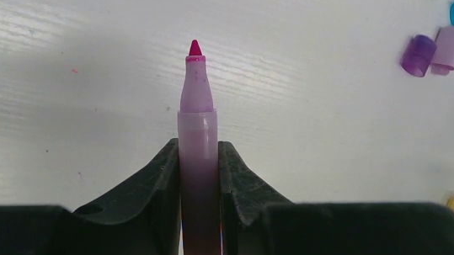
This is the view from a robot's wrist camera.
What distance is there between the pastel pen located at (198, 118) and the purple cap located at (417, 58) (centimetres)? 26.5 centimetres
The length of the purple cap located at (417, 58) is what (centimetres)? 3.5 centimetres
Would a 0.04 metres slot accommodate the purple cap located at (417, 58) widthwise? Yep
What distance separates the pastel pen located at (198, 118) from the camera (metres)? 0.110 metres
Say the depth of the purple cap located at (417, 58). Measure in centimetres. 29.2 centimetres
